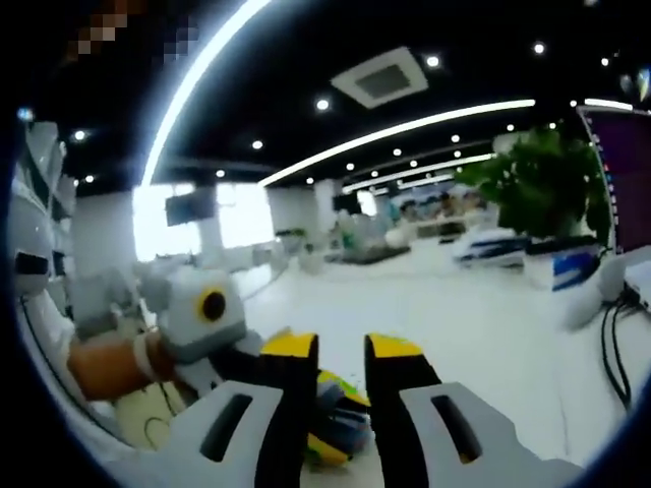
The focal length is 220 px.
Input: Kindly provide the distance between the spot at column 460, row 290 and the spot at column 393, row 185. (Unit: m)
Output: 5.218
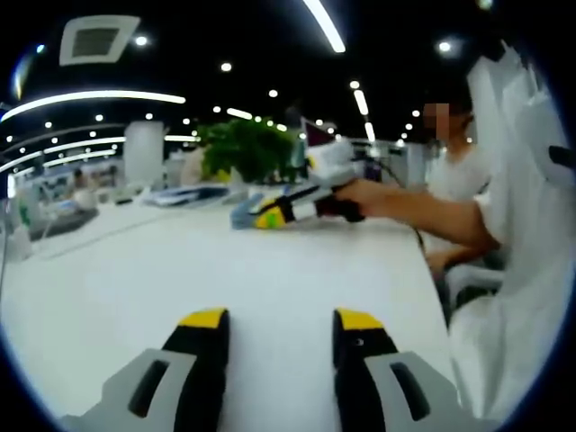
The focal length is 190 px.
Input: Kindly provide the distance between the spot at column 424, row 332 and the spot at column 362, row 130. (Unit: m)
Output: 5.809
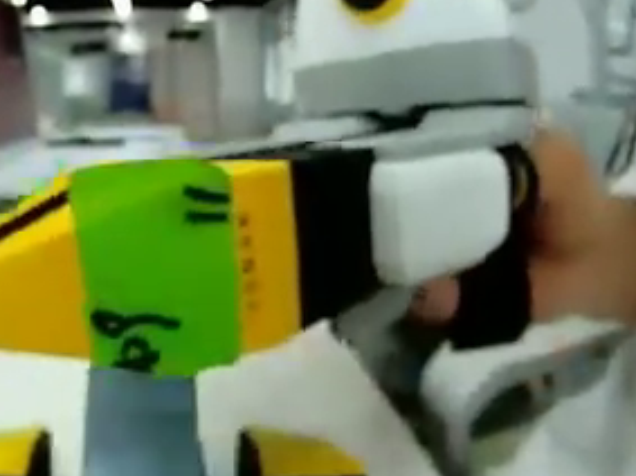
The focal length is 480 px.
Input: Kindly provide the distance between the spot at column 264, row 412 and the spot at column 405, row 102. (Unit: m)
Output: 0.110
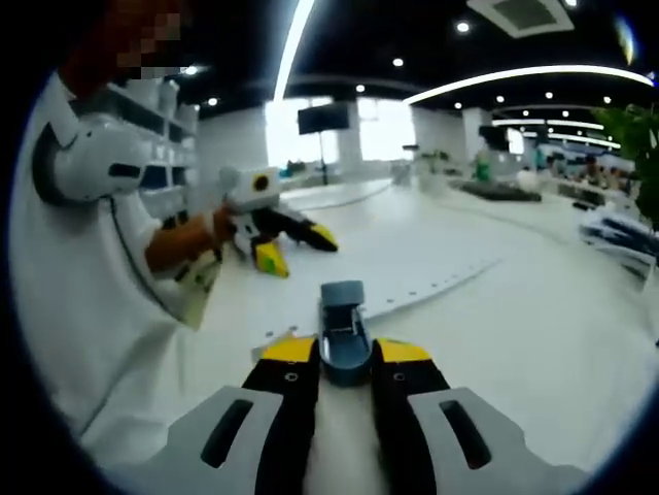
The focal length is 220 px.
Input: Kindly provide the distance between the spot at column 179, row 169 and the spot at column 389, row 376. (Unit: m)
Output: 3.413
